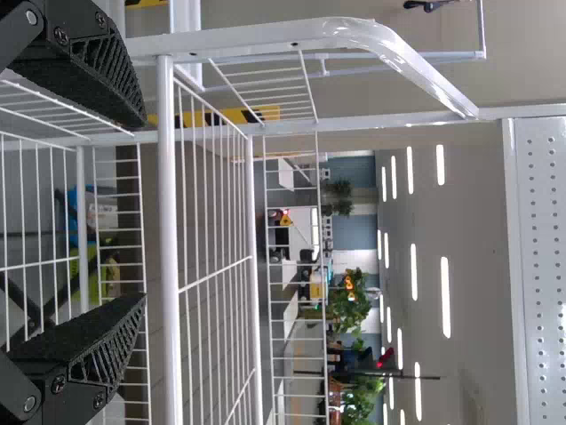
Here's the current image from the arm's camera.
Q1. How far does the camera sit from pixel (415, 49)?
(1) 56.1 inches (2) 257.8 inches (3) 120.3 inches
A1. (1)

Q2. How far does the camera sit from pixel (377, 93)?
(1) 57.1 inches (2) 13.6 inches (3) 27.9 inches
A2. (1)

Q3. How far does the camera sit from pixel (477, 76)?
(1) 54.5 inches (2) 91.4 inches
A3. (1)

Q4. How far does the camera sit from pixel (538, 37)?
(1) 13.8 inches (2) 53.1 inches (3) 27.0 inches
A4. (2)

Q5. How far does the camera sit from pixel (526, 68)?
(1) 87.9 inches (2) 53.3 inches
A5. (2)

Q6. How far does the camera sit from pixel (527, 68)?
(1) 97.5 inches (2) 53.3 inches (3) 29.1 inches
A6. (2)

